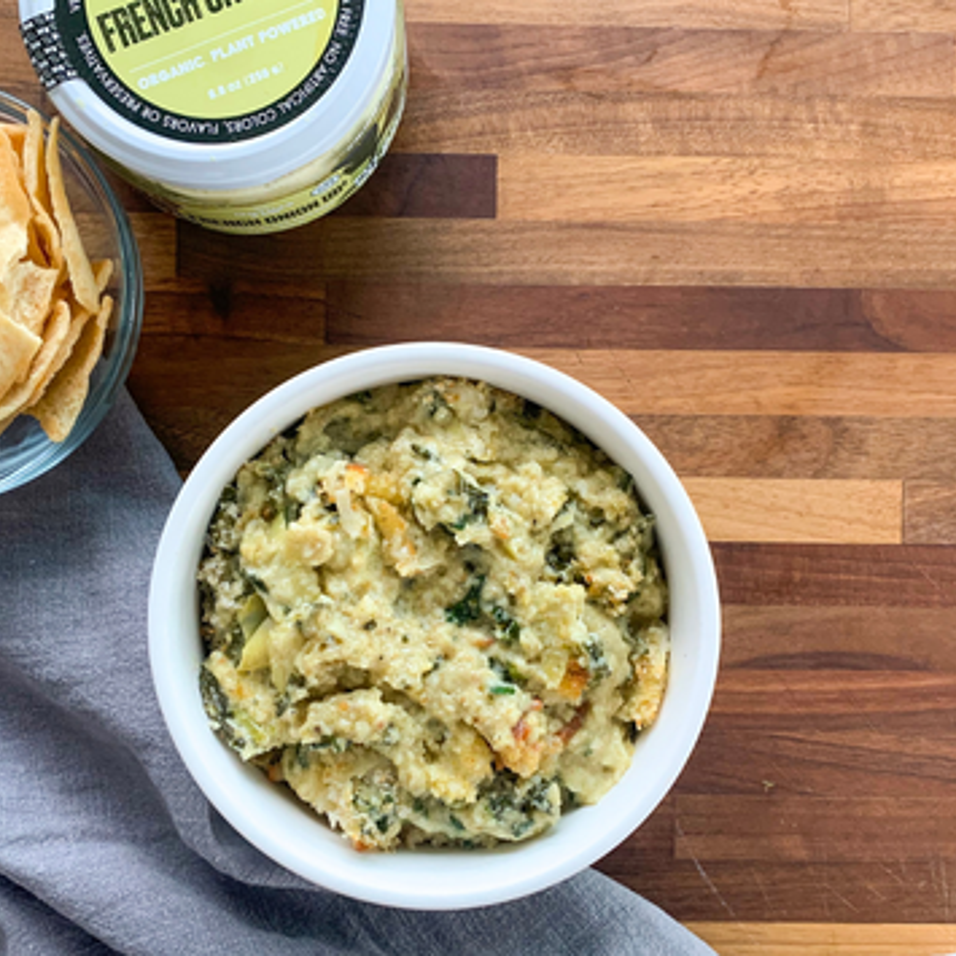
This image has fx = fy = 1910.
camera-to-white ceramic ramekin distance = 45.0 cm
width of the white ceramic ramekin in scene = 13.2 cm
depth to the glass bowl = 50.5 cm
